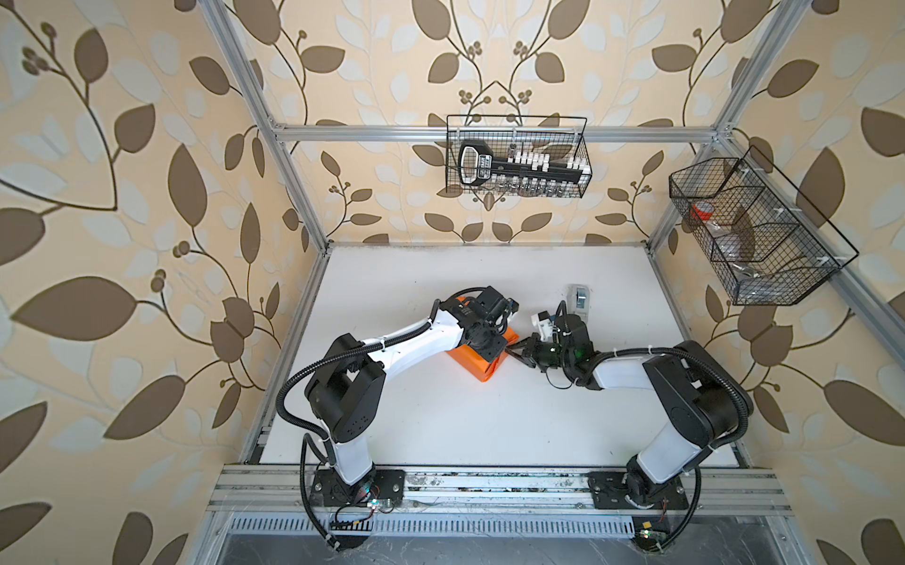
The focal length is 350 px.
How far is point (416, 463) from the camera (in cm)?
79.6
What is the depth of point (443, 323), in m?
0.599
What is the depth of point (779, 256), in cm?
72.2
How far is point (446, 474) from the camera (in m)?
0.784
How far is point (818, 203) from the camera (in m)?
0.659
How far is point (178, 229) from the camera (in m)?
0.665
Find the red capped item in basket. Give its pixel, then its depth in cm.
(702, 208), 88.6 cm
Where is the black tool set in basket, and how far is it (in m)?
(476, 165), 0.861 m
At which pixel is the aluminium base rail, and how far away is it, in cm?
(250, 501), 74.2 cm
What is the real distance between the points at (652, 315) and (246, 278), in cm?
113.0
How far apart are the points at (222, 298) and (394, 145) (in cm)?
57.8
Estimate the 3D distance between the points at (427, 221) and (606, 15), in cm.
72.2
